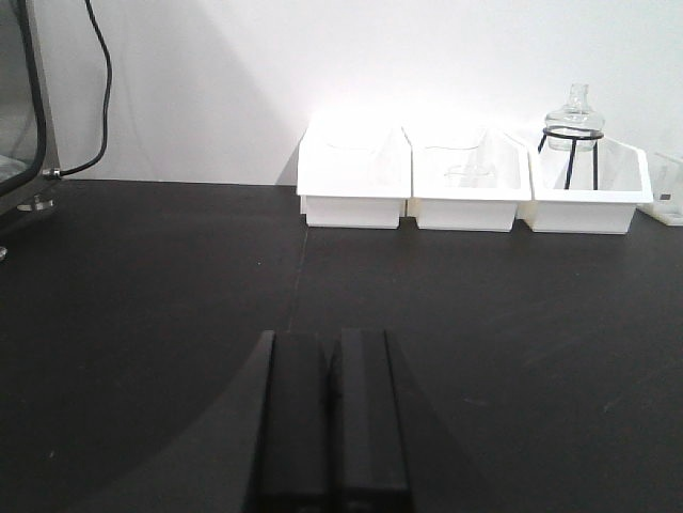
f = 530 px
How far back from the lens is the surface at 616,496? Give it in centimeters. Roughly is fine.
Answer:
roughly 33cm
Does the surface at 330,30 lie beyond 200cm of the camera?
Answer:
no
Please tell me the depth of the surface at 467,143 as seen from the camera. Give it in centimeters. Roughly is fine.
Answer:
roughly 83cm
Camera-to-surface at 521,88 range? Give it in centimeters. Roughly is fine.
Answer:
roughly 86cm
